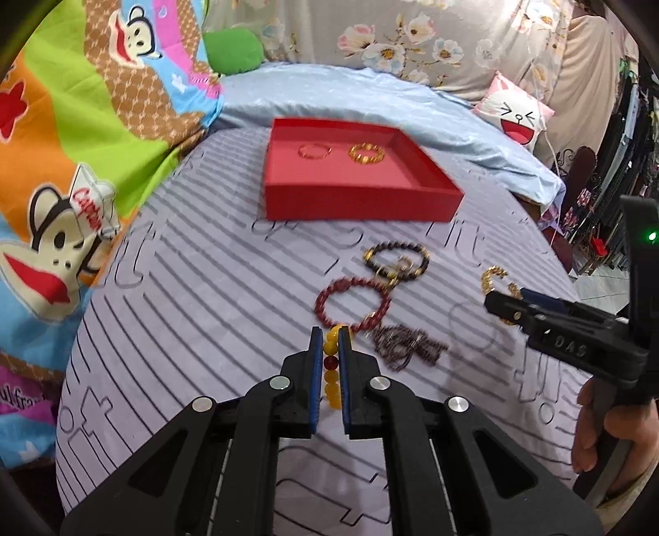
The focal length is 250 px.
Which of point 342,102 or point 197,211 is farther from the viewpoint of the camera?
point 342,102

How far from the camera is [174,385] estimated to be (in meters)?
0.150

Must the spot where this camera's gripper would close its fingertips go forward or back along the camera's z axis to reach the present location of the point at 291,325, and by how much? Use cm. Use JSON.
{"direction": "forward", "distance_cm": 7.1}

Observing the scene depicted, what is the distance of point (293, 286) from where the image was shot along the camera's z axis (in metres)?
0.225

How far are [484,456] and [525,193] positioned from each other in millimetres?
834

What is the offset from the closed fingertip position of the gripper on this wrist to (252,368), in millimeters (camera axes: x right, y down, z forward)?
(-58, 40, 42)

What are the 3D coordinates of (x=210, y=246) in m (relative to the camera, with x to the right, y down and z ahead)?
(-0.122, -0.022, 0.240)

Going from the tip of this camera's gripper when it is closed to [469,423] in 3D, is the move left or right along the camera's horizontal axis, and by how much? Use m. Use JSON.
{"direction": "right", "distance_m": 0.037}

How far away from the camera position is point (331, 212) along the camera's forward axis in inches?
10.77

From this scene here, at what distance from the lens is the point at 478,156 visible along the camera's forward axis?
58.5cm

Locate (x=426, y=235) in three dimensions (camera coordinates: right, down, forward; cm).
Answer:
(11.9, -4.0, 29.4)

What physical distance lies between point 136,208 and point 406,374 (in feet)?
1.332

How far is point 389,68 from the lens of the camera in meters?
0.999

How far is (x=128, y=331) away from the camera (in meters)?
0.166

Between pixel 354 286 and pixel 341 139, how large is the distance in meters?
0.322

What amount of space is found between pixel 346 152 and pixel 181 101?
395 mm

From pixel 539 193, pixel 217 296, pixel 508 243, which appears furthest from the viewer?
pixel 539 193

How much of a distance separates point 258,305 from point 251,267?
42 mm

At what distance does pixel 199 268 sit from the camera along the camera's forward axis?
221 mm

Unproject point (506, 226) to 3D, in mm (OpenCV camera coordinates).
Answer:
(293, -70, 343)

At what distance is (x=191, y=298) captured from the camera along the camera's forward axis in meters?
0.200

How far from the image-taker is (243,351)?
0.591ft

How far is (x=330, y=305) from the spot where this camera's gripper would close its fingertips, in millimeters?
88

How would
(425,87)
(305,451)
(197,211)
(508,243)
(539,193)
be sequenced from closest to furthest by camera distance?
(305,451) < (197,211) < (508,243) < (539,193) < (425,87)

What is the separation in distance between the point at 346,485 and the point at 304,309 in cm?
14.6

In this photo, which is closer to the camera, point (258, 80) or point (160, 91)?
point (160, 91)
